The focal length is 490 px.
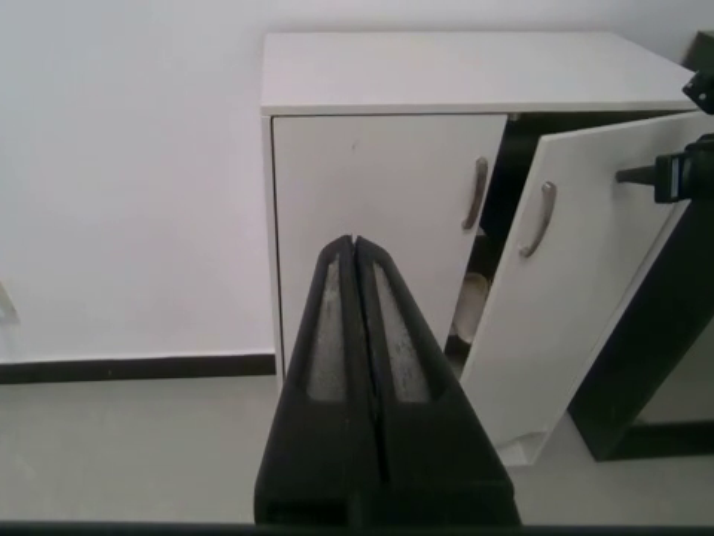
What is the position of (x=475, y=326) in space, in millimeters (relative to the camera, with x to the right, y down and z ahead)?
(192, 97, 824)

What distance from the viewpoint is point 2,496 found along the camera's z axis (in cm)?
101.8

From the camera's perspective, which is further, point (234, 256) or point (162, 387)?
point (162, 387)

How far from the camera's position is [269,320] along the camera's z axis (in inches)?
47.22

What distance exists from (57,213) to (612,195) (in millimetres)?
961

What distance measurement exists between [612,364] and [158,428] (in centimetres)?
106.5

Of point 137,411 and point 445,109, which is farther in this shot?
point 137,411

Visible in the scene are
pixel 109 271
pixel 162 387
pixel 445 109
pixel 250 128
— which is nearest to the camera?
pixel 445 109

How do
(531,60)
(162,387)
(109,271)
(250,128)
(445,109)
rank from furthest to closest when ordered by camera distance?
(162,387), (109,271), (250,128), (531,60), (445,109)

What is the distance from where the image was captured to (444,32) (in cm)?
80.8

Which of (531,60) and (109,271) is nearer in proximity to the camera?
(531,60)

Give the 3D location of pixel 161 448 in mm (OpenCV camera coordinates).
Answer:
(-469, 433, 1127)

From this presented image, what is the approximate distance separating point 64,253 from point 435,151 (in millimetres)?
817

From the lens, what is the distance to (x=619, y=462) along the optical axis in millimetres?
1222

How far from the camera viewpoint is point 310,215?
62.8cm

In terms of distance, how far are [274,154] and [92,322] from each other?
82.5 cm

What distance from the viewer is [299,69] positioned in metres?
0.632

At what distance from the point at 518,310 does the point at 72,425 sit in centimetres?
107.0

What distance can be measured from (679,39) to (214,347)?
3.774 feet

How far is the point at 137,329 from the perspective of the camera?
1158 millimetres

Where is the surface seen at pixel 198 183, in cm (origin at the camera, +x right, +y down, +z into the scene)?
(-30.9, -16.3, 92.9)

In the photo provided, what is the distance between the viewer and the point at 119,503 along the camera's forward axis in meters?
1.034

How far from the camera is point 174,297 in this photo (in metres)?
1.107
